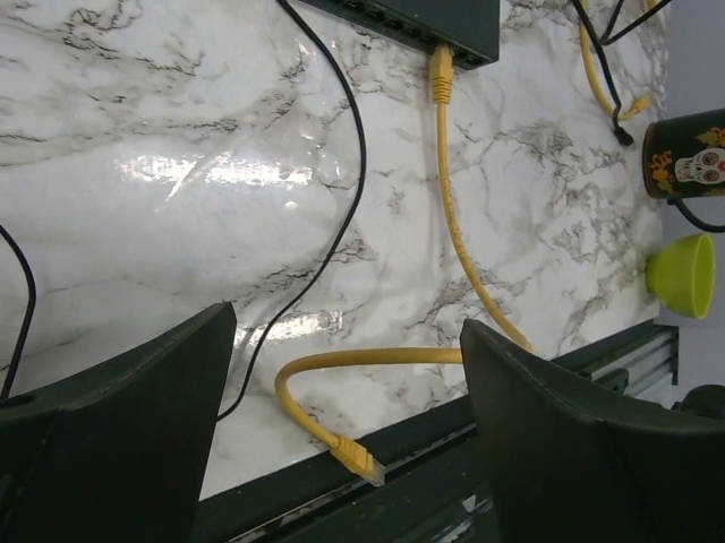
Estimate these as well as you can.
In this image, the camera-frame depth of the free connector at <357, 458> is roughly 9.7 inches.
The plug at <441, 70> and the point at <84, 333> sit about 9.3 inches from each other.
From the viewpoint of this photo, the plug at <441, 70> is 10.6 inches away.
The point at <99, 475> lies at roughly 3.0 inches from the camera.
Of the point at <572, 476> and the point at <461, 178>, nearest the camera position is the point at <572, 476>.
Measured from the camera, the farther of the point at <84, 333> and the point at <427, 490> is the point at <427, 490>.
